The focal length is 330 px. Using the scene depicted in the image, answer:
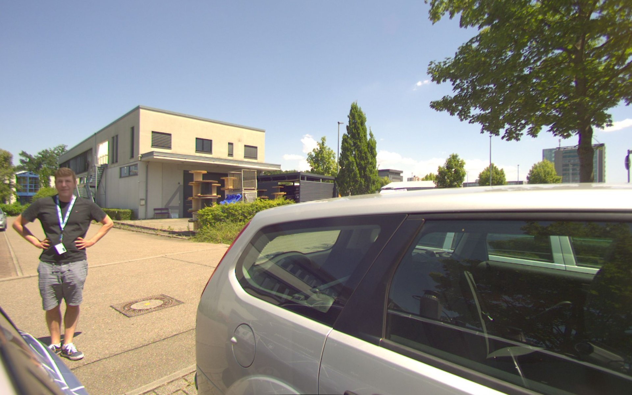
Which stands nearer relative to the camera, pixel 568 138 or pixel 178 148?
pixel 568 138

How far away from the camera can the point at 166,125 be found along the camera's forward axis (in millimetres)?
28328

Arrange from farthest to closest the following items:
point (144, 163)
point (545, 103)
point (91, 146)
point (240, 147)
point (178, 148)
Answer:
point (91, 146), point (240, 147), point (178, 148), point (144, 163), point (545, 103)

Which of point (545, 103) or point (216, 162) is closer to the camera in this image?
point (545, 103)

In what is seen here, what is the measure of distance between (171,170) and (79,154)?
26.2 m

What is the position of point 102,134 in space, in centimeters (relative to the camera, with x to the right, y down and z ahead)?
(-2294, -658, 3607)

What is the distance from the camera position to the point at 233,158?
32846 mm

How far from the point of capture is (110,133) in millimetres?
33579

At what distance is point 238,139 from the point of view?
3320cm

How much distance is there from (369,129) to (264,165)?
10.8 meters

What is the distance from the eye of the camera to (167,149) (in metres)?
28.3

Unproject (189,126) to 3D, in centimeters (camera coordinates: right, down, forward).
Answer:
(-1097, -616, 2970)

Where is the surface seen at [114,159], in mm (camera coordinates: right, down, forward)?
(-19291, -3522, 32197)

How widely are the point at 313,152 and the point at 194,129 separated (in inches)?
485

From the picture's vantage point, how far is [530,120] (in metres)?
9.55

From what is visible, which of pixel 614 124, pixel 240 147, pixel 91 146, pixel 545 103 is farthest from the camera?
pixel 91 146

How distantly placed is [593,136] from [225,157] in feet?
94.8

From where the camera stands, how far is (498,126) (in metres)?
10.6

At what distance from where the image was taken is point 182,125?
29304mm

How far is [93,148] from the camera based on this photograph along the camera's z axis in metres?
38.8

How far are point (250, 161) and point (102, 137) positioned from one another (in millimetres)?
16795

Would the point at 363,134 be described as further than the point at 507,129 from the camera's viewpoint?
Yes

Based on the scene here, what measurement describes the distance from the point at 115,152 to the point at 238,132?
39.4 feet
